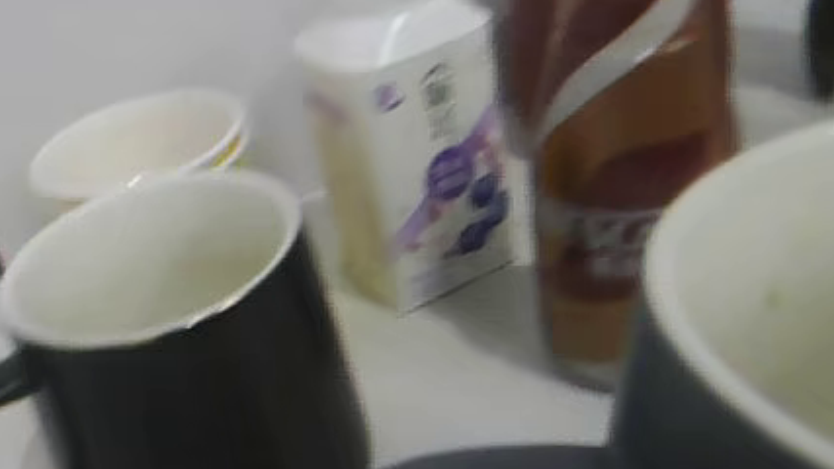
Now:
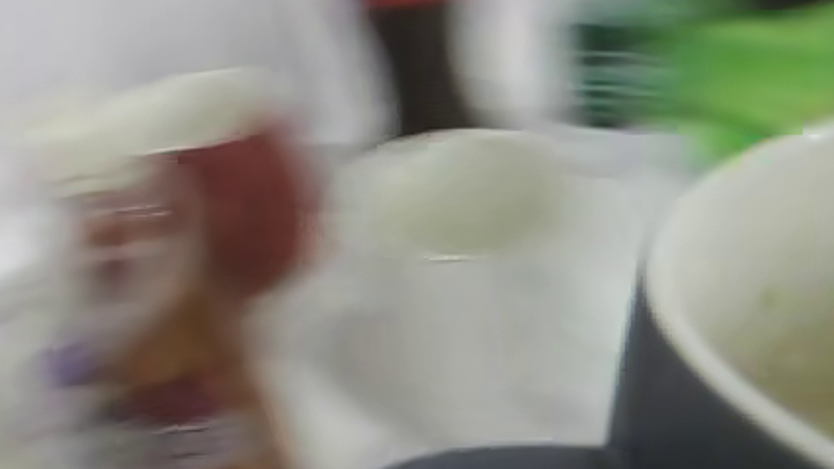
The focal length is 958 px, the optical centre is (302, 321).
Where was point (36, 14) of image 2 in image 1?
out of view
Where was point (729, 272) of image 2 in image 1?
moved
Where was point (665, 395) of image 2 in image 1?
on the gripper
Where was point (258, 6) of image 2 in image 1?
out of view
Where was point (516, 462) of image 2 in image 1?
on the gripper
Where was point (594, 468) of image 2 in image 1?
on the gripper
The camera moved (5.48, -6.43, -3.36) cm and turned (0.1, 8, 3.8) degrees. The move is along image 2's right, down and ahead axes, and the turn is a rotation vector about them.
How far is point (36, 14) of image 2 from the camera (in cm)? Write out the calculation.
In image 1: out of view, so can't triangulate
Depth ≈ 49.3 cm
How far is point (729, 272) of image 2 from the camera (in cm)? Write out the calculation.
In image 1: it moved, so can't triangulate
Depth ≈ 10.9 cm
